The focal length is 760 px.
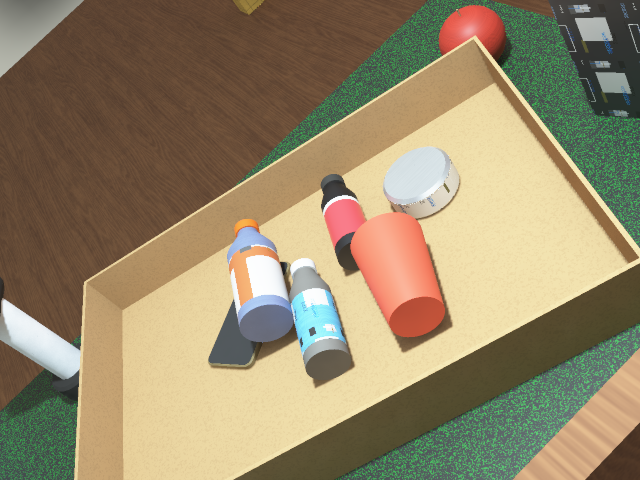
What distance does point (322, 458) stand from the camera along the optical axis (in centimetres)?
70.2

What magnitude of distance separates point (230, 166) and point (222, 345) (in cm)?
197.1

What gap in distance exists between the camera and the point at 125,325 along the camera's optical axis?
3.443 feet

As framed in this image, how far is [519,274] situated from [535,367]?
112 mm

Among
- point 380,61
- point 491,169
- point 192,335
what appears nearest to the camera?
point 491,169

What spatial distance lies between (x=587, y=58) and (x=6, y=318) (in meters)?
0.715

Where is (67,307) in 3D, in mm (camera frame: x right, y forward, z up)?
(-936, 2835, -250)

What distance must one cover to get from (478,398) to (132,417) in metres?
0.448

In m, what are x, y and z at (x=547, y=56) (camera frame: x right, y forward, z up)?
(0.278, 0.929, 0.224)

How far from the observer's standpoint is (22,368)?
2.750 meters

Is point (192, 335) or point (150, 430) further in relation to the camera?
point (192, 335)

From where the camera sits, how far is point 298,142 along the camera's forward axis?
110.0 centimetres

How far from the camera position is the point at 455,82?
3.070ft

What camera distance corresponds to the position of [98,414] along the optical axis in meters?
0.898

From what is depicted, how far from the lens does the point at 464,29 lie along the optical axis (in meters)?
0.927

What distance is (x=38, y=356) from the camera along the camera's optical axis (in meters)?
0.953
